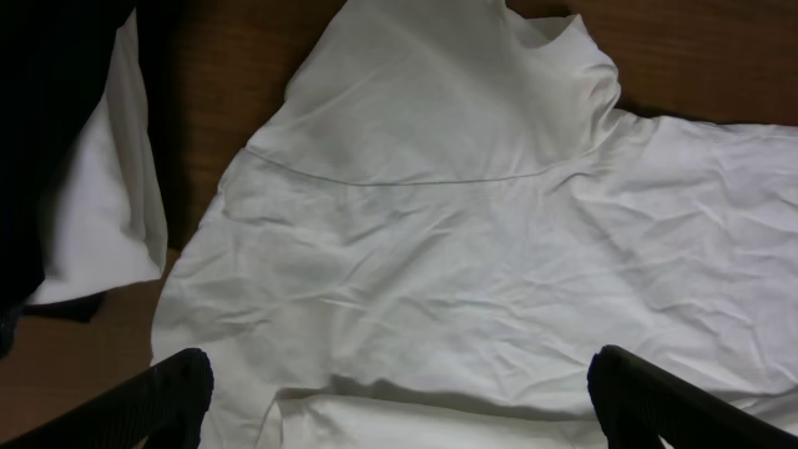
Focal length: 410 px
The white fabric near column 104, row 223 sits 17.1 cm from the camera.
